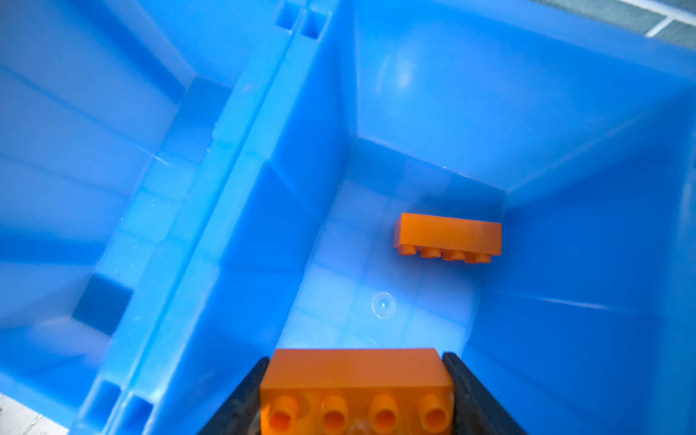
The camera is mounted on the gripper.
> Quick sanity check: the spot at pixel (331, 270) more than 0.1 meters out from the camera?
yes
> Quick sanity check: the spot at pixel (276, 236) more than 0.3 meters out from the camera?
no
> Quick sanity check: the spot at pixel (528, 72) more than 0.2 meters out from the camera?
no
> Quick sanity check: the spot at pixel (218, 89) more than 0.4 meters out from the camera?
no
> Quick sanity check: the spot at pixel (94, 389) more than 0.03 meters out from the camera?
yes
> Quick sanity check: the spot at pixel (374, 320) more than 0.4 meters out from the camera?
no
